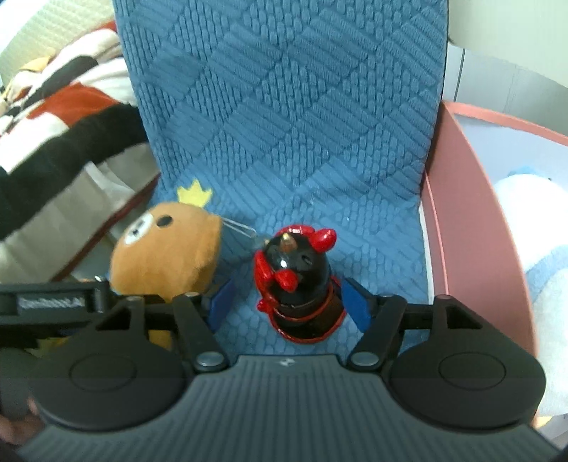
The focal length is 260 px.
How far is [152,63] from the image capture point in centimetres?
24.6

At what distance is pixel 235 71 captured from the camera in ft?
0.789

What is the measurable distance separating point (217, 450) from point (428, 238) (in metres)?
0.274

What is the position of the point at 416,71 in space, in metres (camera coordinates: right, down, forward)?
(0.116, -0.151, 0.189)

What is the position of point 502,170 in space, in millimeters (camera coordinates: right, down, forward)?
(262, -81, 241)

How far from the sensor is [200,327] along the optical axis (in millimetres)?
75

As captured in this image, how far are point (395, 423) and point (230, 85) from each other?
30.8 centimetres

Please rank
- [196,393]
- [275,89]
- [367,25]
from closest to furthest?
1. [196,393]
2. [367,25]
3. [275,89]

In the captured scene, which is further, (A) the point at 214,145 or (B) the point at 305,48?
(A) the point at 214,145

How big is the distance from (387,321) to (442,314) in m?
0.021

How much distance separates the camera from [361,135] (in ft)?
0.840

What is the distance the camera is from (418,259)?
244mm

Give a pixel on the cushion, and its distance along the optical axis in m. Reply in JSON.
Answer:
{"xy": [284, 107], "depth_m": 0.260}

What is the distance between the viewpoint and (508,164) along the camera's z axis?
0.232 m

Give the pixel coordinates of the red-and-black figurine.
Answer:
(298,284)

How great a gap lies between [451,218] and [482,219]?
56 mm

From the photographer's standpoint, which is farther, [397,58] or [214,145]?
[214,145]

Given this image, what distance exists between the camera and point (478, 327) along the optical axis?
0.066 metres

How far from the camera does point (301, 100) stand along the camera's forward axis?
250mm
